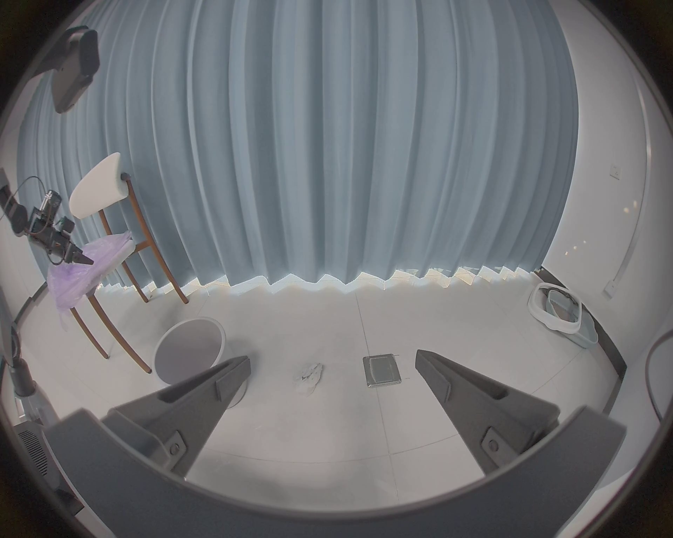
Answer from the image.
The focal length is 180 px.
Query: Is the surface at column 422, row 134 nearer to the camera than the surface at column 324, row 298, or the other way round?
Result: The surface at column 422, row 134.
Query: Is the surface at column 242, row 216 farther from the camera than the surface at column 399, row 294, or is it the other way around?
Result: The surface at column 399, row 294.
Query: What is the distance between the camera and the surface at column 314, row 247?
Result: 0.805 meters.
